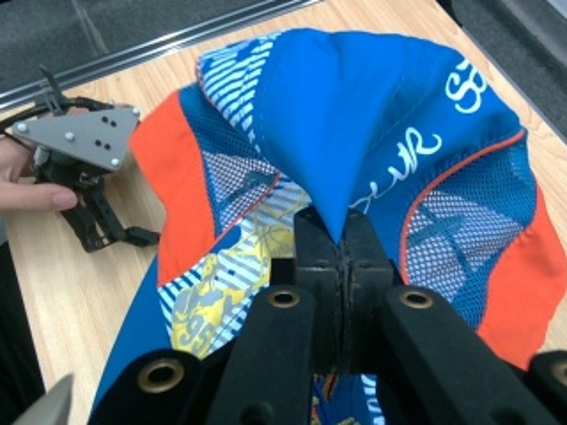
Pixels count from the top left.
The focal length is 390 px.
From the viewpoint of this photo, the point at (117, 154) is 30.5 centimeters away.
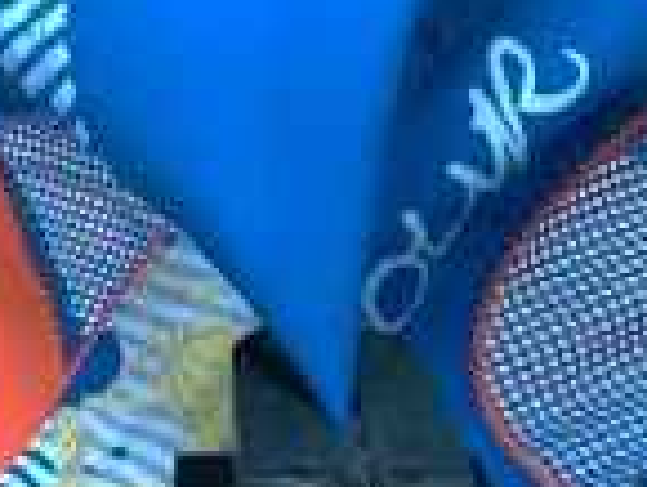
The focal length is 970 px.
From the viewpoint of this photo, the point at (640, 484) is 12.4 centimeters away.
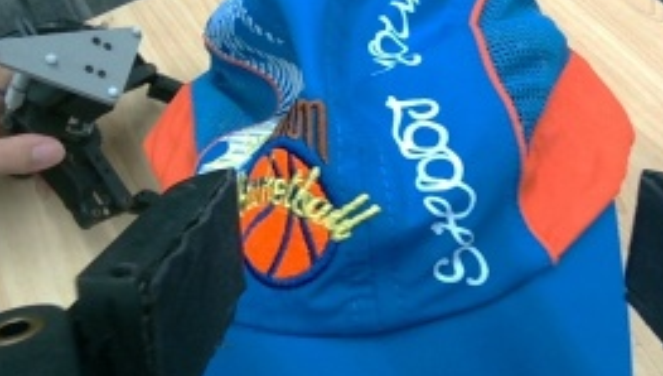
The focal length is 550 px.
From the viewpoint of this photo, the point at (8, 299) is 40.4 centimeters away.
